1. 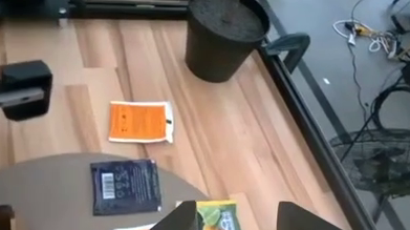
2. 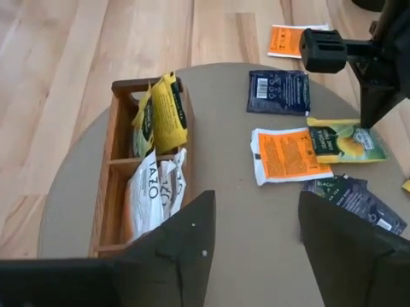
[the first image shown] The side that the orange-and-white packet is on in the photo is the left.
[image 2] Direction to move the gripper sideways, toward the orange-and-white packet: right.
